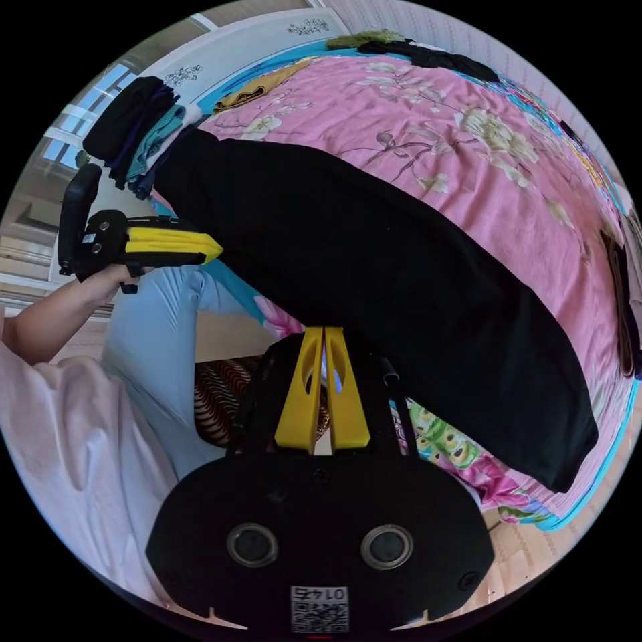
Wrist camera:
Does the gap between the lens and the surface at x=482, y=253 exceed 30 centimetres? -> No
